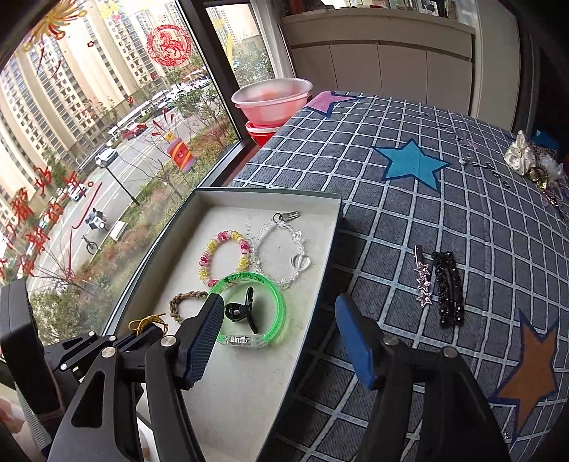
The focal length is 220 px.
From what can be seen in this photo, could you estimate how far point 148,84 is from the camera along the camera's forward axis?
0.60m

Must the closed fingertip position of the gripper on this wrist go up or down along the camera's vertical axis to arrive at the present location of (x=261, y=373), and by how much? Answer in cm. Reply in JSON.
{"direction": "down", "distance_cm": 7.9}

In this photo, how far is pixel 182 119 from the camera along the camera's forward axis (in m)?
0.83

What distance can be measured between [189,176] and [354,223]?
95.7cm

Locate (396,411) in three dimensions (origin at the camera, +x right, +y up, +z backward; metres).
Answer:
(0.034, -0.049, -0.042)

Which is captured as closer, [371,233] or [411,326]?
[411,326]

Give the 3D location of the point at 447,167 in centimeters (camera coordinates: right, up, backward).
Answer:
(25.5, 11.4, -24.2)

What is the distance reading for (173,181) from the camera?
2.947 feet

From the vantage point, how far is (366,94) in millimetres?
437

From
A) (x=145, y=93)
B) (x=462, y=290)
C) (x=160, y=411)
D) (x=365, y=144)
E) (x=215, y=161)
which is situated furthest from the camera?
(x=215, y=161)

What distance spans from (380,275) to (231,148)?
1203 mm

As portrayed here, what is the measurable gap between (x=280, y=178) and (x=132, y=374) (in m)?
0.30

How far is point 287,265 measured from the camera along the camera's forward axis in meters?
0.22

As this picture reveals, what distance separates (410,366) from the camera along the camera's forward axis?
6.0 cm

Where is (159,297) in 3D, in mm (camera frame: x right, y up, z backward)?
(-152, -70, -242)

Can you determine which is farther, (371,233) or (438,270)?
(371,233)

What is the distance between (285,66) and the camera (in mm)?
1021

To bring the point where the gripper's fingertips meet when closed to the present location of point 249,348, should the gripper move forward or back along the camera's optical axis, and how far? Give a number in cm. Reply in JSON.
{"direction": "forward", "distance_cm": 5.4}

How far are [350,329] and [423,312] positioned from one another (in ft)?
0.41

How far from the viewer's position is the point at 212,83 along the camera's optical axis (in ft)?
2.91

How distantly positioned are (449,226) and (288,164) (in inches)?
9.65

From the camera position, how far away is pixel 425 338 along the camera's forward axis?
0.480 ft

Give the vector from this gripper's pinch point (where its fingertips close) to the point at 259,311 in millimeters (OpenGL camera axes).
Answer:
(-19, -29, -71)

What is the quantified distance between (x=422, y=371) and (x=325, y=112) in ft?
1.58

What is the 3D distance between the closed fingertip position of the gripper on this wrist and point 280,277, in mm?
88

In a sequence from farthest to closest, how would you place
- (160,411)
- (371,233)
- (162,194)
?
(162,194)
(371,233)
(160,411)

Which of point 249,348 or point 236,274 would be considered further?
point 236,274
